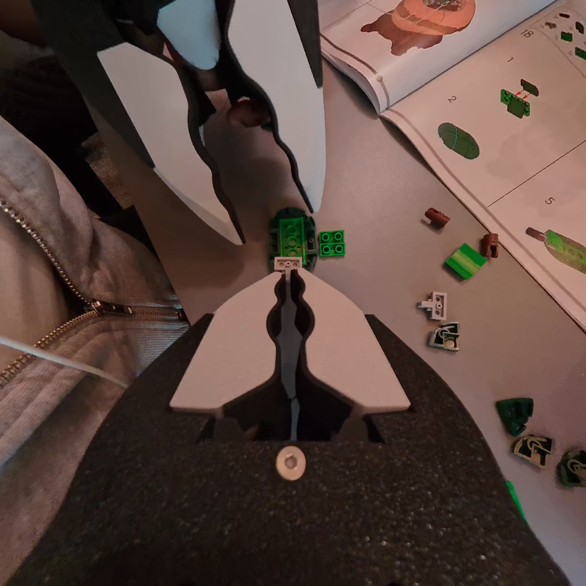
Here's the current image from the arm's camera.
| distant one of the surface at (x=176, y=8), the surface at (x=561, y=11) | The surface at (x=561, y=11). |
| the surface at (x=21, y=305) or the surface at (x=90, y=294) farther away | The surface at (x=90, y=294). |
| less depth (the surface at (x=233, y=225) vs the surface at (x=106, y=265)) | The surface at (x=233, y=225). |
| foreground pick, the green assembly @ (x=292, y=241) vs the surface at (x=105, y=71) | The surface at (x=105, y=71). |
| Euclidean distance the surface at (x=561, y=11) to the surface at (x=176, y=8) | 27 centimetres. |
